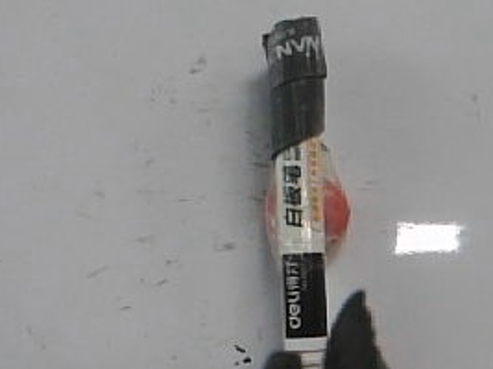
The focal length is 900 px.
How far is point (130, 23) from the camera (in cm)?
33.9
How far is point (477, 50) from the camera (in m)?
0.335
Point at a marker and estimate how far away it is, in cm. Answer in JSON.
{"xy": [296, 59], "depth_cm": 30.5}
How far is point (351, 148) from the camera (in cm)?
33.2
